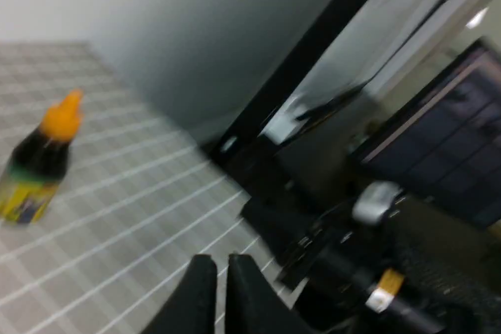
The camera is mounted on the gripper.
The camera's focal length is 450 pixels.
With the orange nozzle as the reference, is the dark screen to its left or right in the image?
right
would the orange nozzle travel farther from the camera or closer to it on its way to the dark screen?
farther
